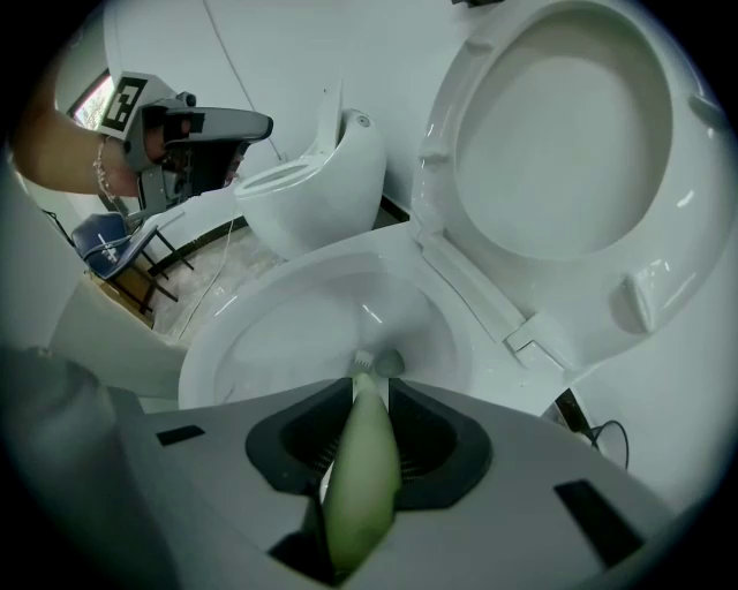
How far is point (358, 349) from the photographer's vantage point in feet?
1.202

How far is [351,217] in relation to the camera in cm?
70.0

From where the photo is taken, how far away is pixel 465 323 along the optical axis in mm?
207

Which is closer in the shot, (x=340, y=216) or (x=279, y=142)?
(x=340, y=216)

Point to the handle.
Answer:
(363, 473)

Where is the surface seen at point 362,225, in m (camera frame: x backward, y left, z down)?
(-0.765, 0.038, -0.317)

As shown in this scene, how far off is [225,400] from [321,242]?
2.223 ft

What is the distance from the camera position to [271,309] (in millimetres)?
267

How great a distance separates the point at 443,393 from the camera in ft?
0.261

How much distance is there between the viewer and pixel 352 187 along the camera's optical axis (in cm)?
59.9

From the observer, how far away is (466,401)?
2.61 inches

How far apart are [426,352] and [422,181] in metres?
0.314

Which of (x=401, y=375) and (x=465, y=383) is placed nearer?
(x=465, y=383)

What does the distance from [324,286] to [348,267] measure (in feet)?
0.172

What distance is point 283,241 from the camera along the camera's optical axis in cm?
69.3

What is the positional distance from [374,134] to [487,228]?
61.8 cm

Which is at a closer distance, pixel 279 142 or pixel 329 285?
pixel 329 285

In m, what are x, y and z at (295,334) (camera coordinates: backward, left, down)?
(-0.303, 0.139, 0.075)
